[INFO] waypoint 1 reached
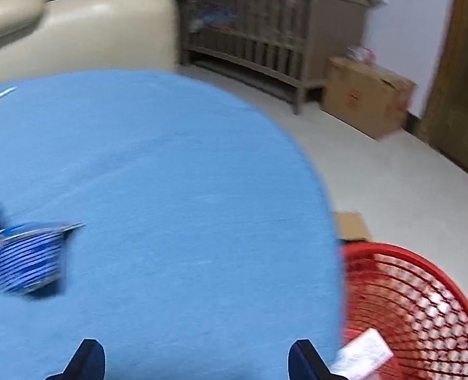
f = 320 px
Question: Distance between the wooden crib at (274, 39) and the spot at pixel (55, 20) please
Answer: Roughly 149.1 centimetres

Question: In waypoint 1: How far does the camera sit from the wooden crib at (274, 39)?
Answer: Roughly 185.3 centimetres

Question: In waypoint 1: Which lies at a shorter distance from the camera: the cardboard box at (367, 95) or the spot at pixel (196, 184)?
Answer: The spot at pixel (196, 184)

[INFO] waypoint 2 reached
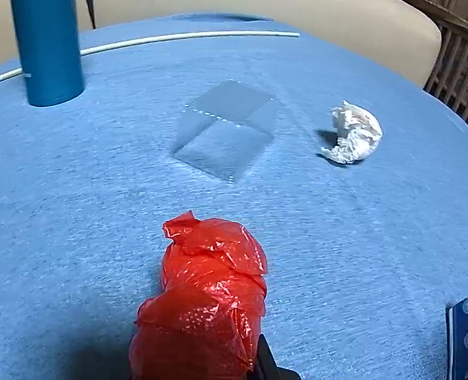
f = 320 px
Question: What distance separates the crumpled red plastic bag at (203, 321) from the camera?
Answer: Roughly 8.2 centimetres

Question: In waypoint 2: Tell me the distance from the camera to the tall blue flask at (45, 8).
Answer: Roughly 21.6 centimetres

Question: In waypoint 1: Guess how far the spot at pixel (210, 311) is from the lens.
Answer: Roughly 19.8 centimetres

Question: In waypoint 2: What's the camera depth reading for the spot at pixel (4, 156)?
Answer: Roughly 21.1 centimetres

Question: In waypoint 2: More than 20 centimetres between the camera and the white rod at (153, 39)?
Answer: Yep

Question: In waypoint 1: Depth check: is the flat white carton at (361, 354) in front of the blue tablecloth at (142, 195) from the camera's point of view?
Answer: Nope

